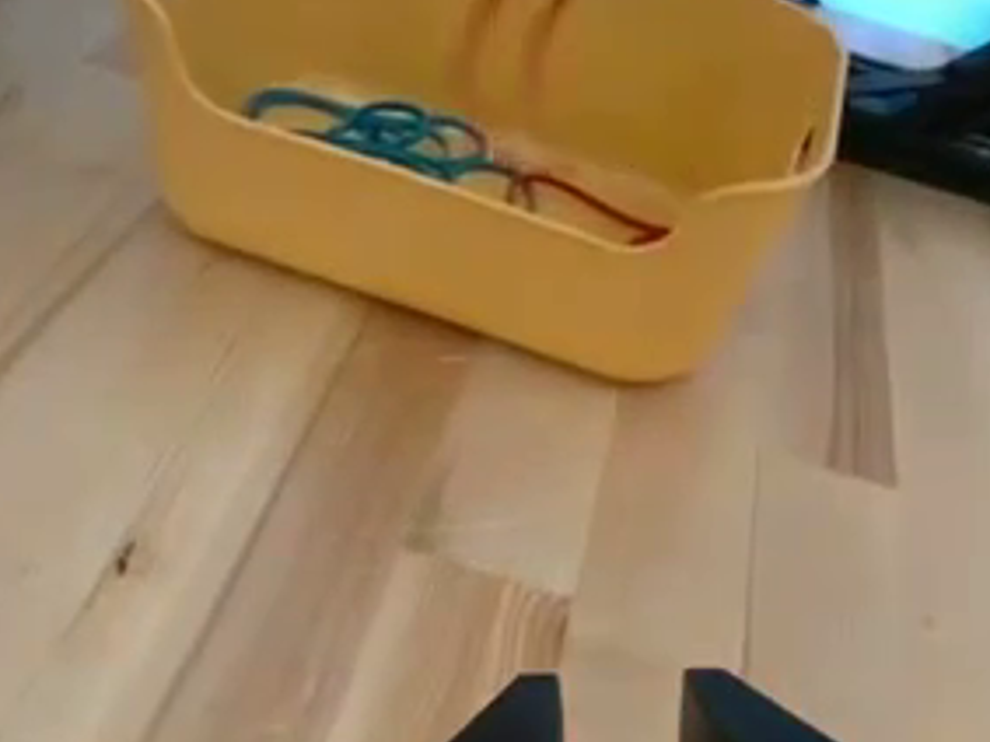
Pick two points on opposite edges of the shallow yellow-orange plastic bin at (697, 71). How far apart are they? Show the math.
Actual span ≈ 17.9 cm
Opposite edges: (131, 0), (788, 219)
Span in the image = √((788 − 131)² + (219 − 0)²) = 693 px
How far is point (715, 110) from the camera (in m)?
0.395
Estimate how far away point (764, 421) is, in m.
0.349
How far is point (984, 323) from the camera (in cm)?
42.4
